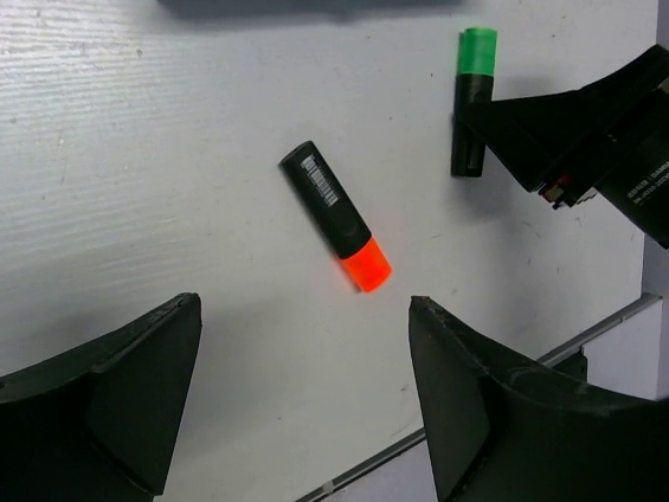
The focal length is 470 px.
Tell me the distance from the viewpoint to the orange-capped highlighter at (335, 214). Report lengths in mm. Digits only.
283
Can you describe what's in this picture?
Two black highlighters, one with an orange cap and one with a green cap, lie on a pale table, with black gripper fingers at the bottom and another black device reaching in from the right.
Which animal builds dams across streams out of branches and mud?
Beavers build dams out of branches and mud.
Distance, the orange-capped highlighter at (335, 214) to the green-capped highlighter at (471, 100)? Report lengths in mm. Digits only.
142
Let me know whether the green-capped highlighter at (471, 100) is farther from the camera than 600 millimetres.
No.
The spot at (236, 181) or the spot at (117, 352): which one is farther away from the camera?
spot at (236, 181)
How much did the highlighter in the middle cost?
Can't tell from the photo.
